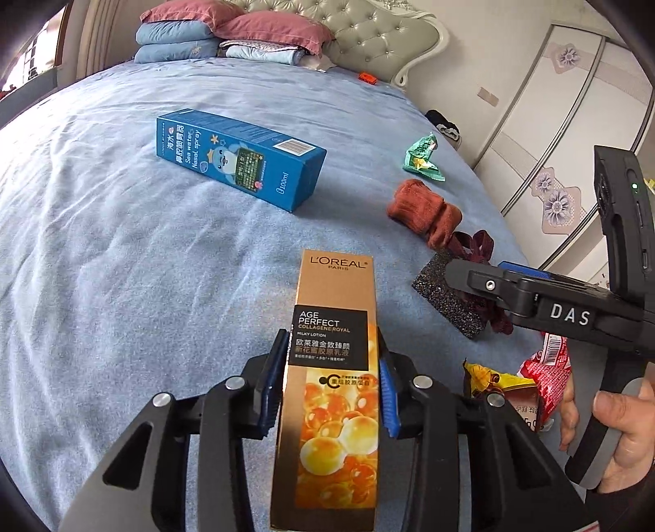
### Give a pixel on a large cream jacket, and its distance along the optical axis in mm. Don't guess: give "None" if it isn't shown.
None

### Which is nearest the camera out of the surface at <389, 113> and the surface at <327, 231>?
The surface at <327, 231>

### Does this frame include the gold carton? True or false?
True

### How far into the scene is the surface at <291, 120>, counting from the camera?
About 346 millimeters

